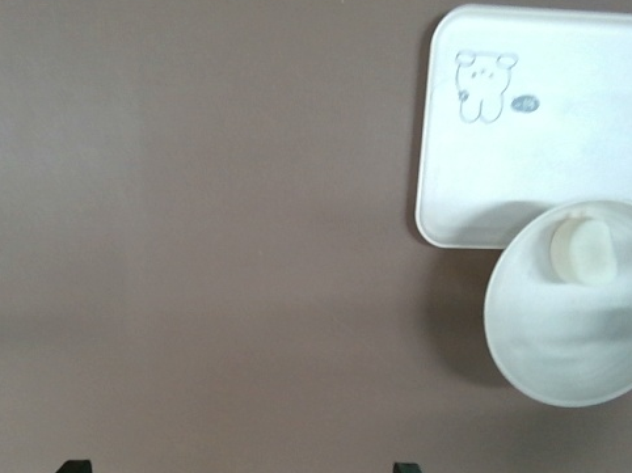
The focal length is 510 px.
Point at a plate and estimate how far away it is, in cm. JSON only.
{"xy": [585, 336], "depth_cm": 55.8}
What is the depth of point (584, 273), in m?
0.53
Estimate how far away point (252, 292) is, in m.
0.52
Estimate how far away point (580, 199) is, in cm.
51.8
